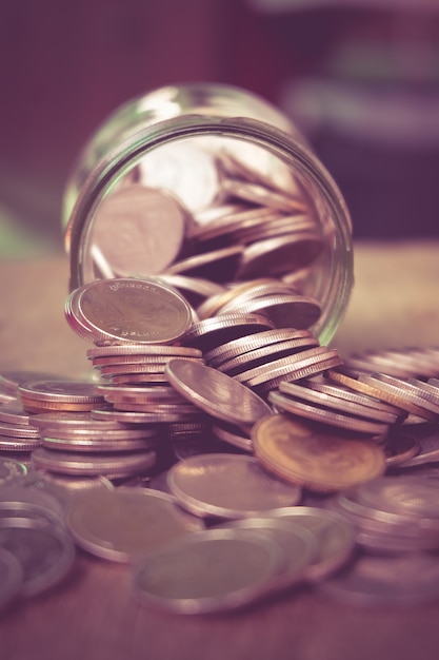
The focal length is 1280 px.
What's the biggest dimension of the copper-colored coin @ x=127, y=522? Round it. 2 centimeters.
From this photo, how wide is the jar mouth @ x=255, y=139? Round it. 6 centimeters.
Can you tell me whether the coin leaning on its edge @ x=130, y=312 or the copper-colored coin @ x=127, y=522 is closer to the camera? The copper-colored coin.
Determine the physical width of the glass jar @ x=199, y=185. Round it. 7 centimeters.
Guess the length of the coin lying flat @ x=208, y=573. Round it. 2 centimeters.
The jar mouth @ x=255, y=139 and the coin lying flat @ x=208, y=573: which is further from the camera? The jar mouth.
